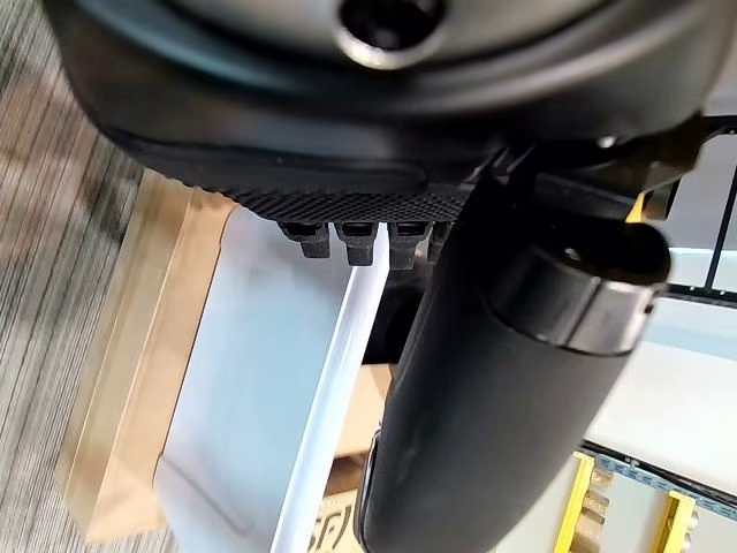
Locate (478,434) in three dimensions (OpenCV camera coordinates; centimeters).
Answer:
(2.0, 3.1, 7.4)

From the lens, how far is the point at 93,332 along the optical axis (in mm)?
504

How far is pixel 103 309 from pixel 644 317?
2.089 feet

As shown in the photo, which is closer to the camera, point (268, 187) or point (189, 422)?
point (268, 187)

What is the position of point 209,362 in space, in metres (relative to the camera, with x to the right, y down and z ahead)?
(-0.220, 0.091, 0.440)

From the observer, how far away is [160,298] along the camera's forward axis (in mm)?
431

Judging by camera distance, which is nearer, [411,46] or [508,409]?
[411,46]

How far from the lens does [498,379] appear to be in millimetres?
67

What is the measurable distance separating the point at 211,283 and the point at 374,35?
1.561 feet

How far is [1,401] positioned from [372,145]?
0.645 m

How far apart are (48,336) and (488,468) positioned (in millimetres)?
613

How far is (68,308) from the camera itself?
0.477 meters

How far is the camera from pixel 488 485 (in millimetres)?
80

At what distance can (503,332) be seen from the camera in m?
0.063

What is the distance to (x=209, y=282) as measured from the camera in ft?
1.500

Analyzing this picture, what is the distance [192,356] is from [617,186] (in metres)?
0.506

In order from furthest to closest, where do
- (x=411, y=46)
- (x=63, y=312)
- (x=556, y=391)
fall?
(x=63, y=312)
(x=556, y=391)
(x=411, y=46)

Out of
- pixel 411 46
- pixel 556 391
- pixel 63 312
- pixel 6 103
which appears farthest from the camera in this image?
pixel 63 312

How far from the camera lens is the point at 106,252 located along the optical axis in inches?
19.59

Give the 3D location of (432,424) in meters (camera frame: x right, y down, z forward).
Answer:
(0.011, 0.031, 0.080)

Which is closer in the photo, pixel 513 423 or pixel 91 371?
pixel 513 423

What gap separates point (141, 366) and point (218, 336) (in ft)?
0.333

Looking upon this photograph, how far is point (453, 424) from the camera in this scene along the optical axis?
0.076m
